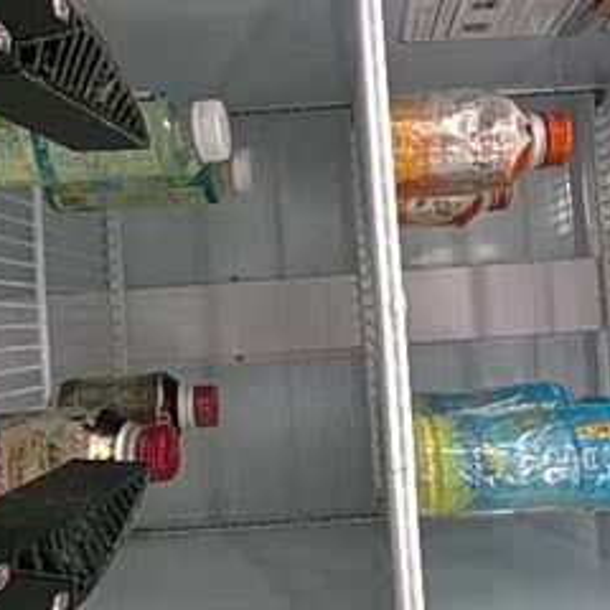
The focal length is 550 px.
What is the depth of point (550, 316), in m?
0.63
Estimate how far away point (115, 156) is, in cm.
36.3
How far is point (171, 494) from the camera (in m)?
0.64
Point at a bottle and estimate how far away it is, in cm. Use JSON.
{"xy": [468, 141], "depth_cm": 35.0}
